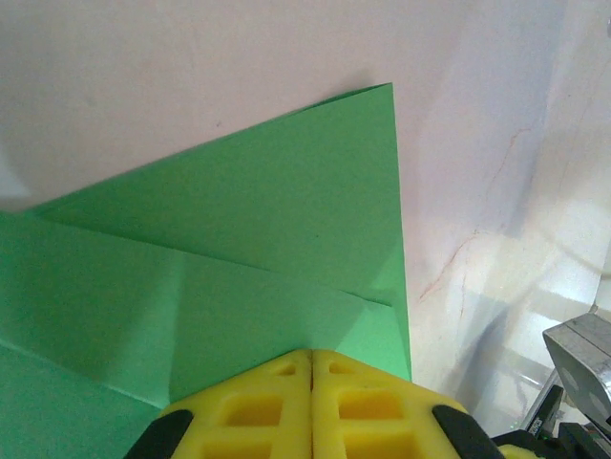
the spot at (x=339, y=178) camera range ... 3.4 inches
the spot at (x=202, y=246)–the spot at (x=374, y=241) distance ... 2.0 inches
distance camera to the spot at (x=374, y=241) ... 4.0 inches
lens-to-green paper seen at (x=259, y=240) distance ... 2.9 inches
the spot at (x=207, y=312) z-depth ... 2.7 inches
